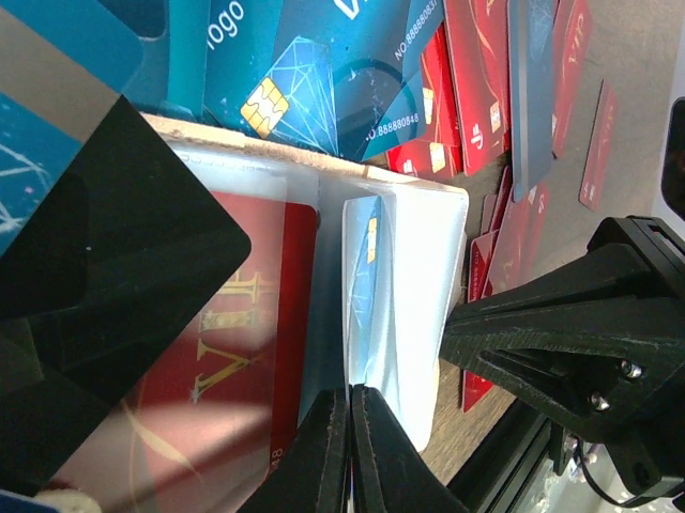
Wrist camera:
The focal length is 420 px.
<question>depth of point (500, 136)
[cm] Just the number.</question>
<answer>17.7</answer>
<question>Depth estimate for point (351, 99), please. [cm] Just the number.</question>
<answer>11.0</answer>
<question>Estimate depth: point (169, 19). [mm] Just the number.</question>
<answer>73</answer>
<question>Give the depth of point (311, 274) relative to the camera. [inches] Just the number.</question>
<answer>4.1</answer>
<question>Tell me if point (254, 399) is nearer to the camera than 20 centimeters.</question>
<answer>yes</answer>
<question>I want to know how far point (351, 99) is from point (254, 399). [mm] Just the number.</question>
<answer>78</answer>
